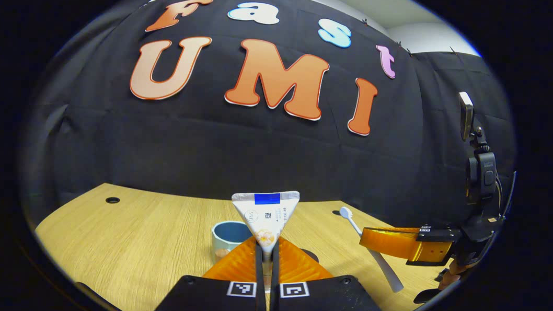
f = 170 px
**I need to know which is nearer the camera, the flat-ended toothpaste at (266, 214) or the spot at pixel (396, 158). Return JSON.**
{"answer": "flat-ended toothpaste at (266, 214)"}

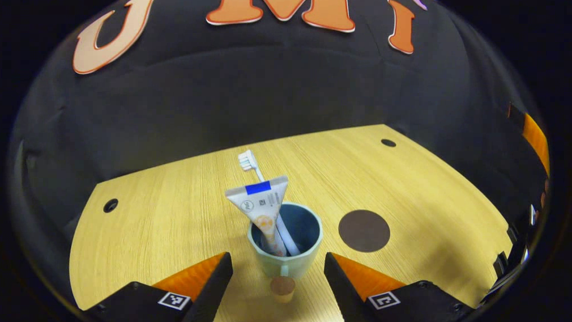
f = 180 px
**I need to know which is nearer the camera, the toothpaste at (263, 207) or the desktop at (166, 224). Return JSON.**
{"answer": "toothpaste"}

